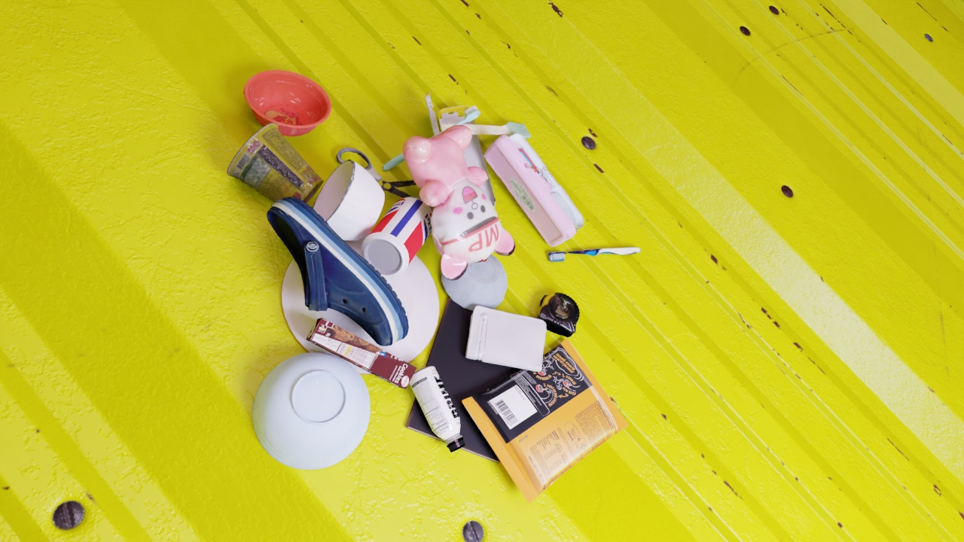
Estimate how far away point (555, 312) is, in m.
1.063
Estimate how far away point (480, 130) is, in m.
1.174
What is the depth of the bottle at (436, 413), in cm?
93.0
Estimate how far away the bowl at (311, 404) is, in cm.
86.4
